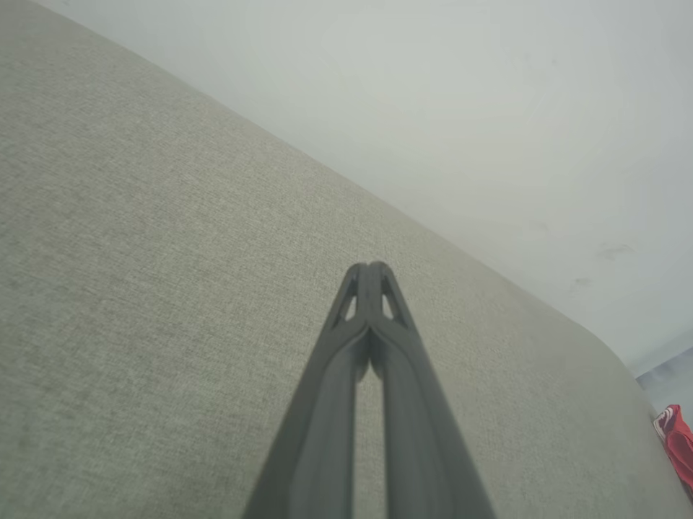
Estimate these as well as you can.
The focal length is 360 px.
Depth to point (263, 339), please. (in millimetres)
Looking through the camera, point (263, 339) is about 218 mm away.
What depth would a depth sensor at the camera report for point (574, 86)? (in millimetres)
The distance from the camera to point (574, 86) is 545 mm.
Which is farther from the spot the photo was taken from, point (437, 204) or point (85, 259)?
Of point (437, 204) and point (85, 259), the one sitting further away is point (437, 204).
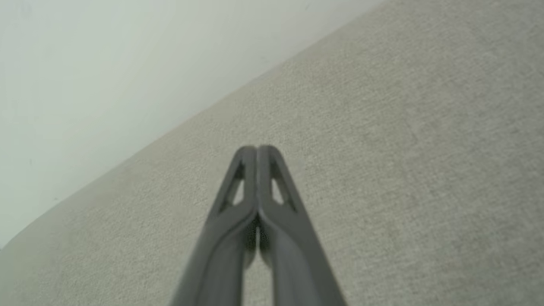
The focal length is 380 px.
Depth to point (14, 180), please. (in millimetres)
Looking through the camera, point (14, 180) is about 859 mm away.
What depth would a depth sensor at the camera report for point (97, 135)? (in millimetres)
The distance from the camera to point (97, 135) is 762 mm.
Which is farther from the spot the photo was taken from, point (505, 294) or point (202, 27)?
Of point (505, 294) and point (202, 27), the one sitting further away is point (202, 27).
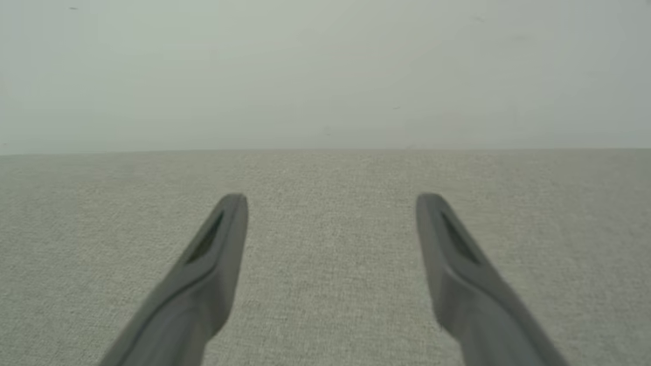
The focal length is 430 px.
Depth to point (295, 317), please. (in millimetres)
Looking through the camera, point (295, 317) is about 249 mm away.
What depth would a depth sensor at the camera report for point (256, 64)? (in millimetres)
The distance from the camera to point (256, 64) is 639 mm.
Which is farther from the spot the photo was taken from, point (106, 113) or point (602, 159)?
Of point (106, 113) and point (602, 159), the one sitting further away is point (106, 113).
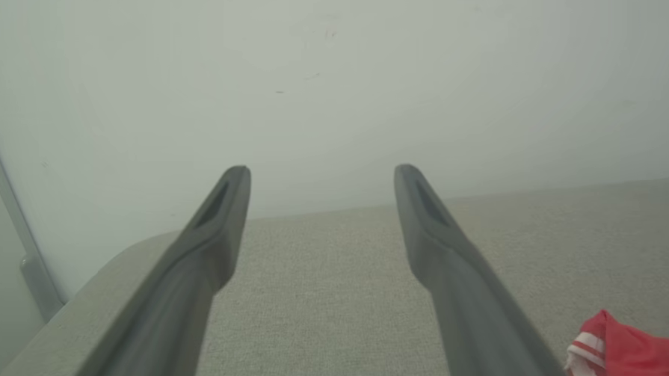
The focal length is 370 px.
Depth to point (432, 104), please. (in millimetres)
Looking through the camera, point (432, 104) is about 672 mm away.
What depth would a depth sensor at the camera report for point (471, 264)? (in millimetres)
The distance from the camera to point (471, 264) is 71 mm.
Which is farther from the spot the photo was taken from, point (442, 217) or point (632, 187)?
Of point (442, 217) and point (632, 187), the one sitting further away is point (632, 187).
